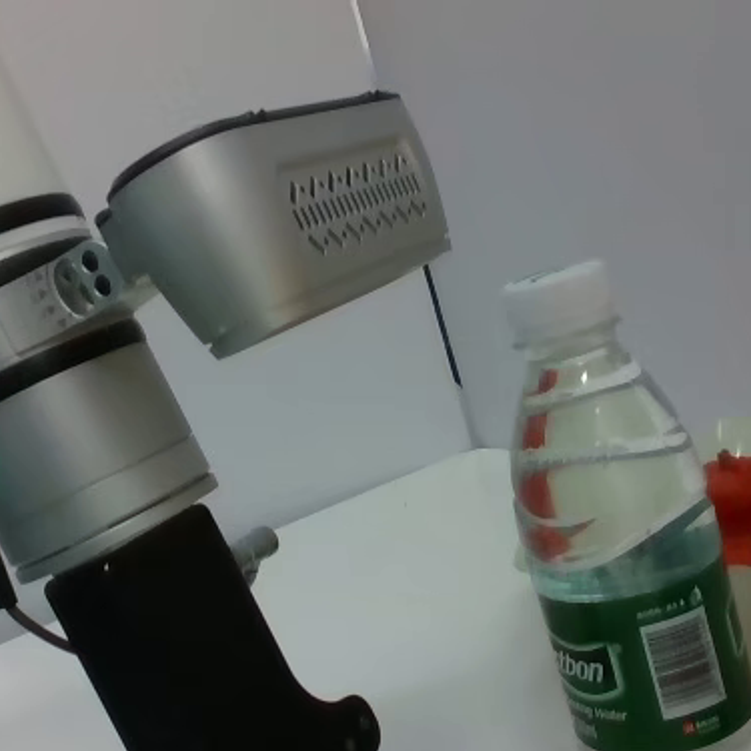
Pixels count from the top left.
If someone subtracted the length of the cap at (567,301) from the length of the bottle at (617,525) and got a positive number, did they make an error?
(A) no
(B) yes
=> A
Is this statement true or false: the bottle at (617,525) is smaller than the cap at (567,301) in real life?
(A) true
(B) false
=> B
If objects were handed over in order from the top of the image to the bottom, which of the cap at (567,301) or the bottle at (617,525) would be handed over last?
(A) the bottle
(B) the cap
=> A
